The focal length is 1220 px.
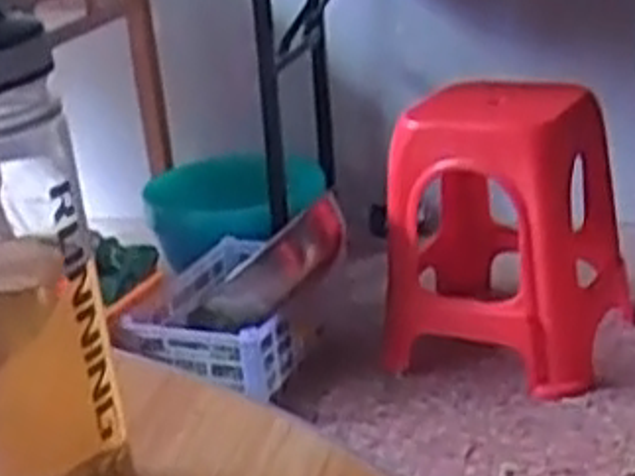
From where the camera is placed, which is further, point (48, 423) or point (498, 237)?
point (498, 237)

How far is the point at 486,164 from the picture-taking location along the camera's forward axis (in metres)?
1.872

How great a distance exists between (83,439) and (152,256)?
5.444 ft

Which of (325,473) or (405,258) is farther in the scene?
(405,258)

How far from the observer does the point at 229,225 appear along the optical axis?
7.610 feet

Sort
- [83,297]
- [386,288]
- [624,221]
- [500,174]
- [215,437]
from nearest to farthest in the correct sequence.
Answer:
[83,297] → [215,437] → [500,174] → [624,221] → [386,288]

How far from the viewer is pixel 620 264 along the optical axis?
7.365 ft

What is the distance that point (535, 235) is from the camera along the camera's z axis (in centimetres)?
198.5

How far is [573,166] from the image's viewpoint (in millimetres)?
2012

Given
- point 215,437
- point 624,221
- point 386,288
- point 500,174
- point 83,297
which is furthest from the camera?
point 386,288

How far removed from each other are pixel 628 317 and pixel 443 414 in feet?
1.378

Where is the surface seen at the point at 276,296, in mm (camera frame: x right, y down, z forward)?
(-69, 96, 2026)

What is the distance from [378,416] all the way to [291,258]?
11.35 inches

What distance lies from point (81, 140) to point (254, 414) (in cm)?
199.0

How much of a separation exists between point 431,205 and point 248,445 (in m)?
1.878

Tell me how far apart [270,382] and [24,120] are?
148.5cm

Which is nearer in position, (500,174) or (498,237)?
(500,174)

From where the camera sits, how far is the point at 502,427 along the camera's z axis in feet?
6.294

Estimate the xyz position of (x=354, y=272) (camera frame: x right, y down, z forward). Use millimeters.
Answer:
(72, 66, 2352)

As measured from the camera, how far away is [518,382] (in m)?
2.045

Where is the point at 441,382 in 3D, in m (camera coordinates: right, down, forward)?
(0.206, 0.241, 2.038)

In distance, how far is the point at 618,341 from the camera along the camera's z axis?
2.073 metres

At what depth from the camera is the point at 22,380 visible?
53.9cm
